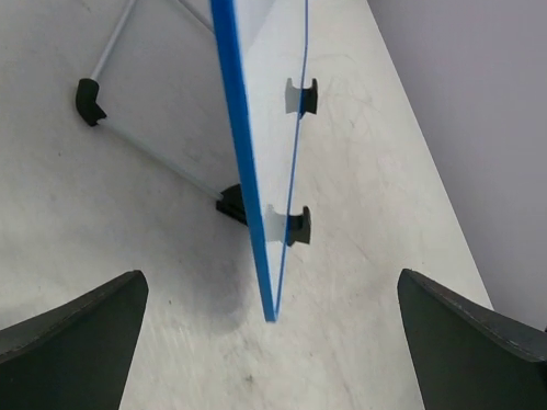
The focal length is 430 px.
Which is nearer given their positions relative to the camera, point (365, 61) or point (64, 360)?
point (64, 360)

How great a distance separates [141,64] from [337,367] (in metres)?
0.26

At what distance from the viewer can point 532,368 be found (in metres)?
0.07

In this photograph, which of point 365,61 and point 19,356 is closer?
point 19,356

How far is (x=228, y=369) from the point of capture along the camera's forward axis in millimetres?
246

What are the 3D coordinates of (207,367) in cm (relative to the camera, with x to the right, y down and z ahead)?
(-3.7, 9.1, 23.6)

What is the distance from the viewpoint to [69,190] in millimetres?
217

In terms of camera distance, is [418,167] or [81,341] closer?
[81,341]

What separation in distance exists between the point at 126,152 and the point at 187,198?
47mm

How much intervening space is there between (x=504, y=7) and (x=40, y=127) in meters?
0.77

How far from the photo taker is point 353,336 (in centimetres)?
35.6

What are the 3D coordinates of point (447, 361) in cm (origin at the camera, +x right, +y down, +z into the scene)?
(4.4, 4.0, 10.6)

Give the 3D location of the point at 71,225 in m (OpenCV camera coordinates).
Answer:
(-0.099, 0.010, 0.211)

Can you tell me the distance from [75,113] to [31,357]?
18.8cm

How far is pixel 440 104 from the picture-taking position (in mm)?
794

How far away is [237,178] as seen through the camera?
12.66 inches

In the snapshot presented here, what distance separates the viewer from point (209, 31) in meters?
0.37

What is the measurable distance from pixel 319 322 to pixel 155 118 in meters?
0.19

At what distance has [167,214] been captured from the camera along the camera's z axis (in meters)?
0.26

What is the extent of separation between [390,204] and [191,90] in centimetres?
30.2

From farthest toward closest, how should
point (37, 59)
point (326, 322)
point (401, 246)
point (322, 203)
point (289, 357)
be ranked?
point (401, 246)
point (322, 203)
point (326, 322)
point (289, 357)
point (37, 59)

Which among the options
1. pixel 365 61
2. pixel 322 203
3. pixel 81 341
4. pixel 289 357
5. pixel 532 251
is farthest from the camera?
pixel 532 251

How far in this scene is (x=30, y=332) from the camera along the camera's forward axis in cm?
8.9
